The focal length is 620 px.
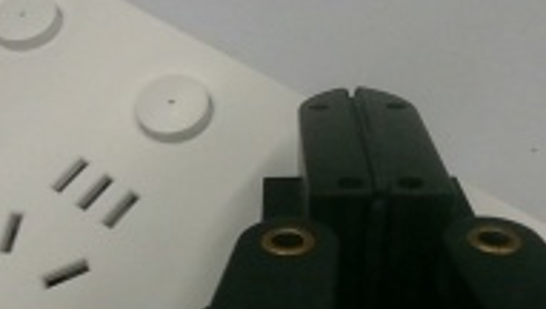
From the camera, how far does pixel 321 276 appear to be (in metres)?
0.069

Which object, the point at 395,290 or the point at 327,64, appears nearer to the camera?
the point at 395,290

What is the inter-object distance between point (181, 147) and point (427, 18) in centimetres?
8.9

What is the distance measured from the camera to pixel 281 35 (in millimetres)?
172

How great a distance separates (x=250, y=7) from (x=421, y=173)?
0.108 metres

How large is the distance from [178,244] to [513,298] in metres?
0.060

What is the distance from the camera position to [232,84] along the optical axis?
0.413ft

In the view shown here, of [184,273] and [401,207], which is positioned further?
[184,273]

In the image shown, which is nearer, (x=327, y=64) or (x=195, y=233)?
(x=195, y=233)

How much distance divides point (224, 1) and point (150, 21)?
0.160 ft

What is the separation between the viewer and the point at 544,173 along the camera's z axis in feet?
0.471

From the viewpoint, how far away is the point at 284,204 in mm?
93

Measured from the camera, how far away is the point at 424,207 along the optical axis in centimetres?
8.0

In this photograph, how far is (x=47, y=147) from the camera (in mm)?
120

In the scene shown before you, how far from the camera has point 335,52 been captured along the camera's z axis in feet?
0.550

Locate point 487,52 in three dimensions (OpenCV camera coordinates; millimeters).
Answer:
(58, -27, 165)

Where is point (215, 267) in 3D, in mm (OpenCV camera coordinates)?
(-9, 19, 105)

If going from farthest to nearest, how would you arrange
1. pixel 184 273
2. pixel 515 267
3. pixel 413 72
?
pixel 413 72 → pixel 184 273 → pixel 515 267

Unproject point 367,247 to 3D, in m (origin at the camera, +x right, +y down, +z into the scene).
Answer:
(0.013, 0.012, 0.082)

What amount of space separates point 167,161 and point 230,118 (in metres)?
0.015

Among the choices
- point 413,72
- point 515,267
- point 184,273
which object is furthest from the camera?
point 413,72

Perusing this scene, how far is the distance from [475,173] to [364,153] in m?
0.065

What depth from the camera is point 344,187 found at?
84 mm
